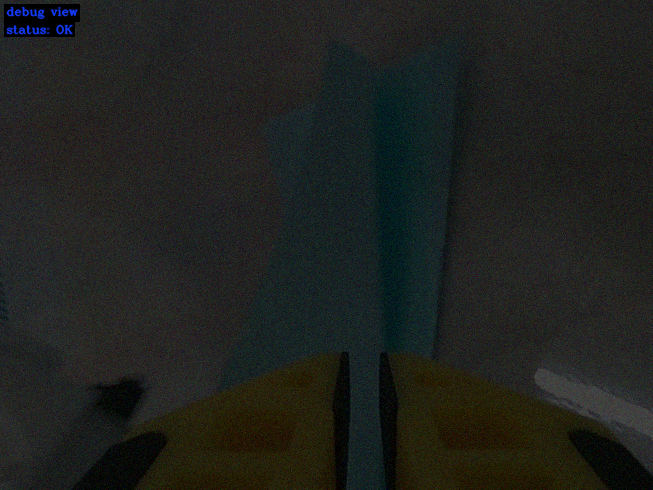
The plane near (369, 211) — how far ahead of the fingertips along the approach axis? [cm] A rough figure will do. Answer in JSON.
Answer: {"result_cm": 6}
